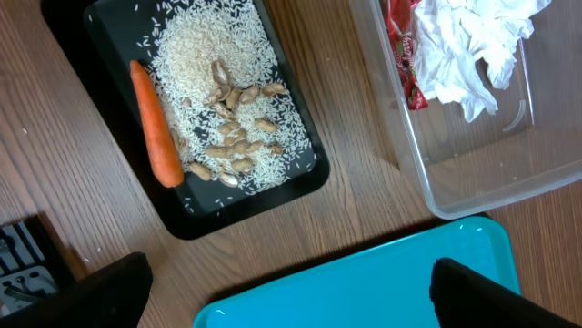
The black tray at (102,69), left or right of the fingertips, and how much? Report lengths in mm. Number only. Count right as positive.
-196

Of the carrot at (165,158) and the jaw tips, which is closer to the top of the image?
the carrot at (165,158)

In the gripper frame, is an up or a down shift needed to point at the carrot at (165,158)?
down

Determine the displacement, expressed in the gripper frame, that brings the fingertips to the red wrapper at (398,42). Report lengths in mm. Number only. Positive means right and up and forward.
[98, 54, 223]

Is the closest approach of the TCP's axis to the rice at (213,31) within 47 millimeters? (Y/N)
N

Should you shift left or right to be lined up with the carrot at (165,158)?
left

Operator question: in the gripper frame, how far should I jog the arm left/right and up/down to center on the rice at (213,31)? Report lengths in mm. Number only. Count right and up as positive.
[-80, 63]

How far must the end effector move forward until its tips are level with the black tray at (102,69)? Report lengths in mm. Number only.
242

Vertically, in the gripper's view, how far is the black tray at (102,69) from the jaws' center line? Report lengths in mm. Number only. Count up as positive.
28

